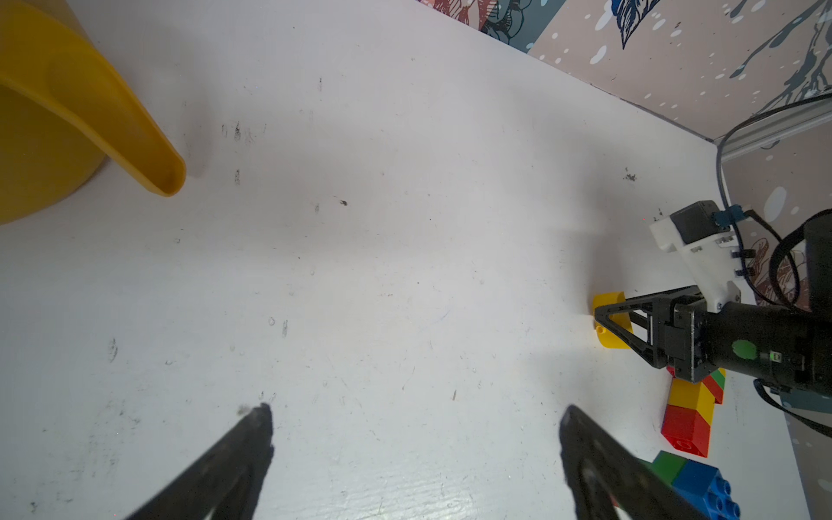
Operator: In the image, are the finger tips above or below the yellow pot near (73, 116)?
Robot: Below.
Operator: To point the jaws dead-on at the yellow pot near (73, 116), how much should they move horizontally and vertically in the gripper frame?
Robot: Left 5.3 inches, up 3.2 inches.
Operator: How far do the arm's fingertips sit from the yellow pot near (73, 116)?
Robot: 6.7 inches.
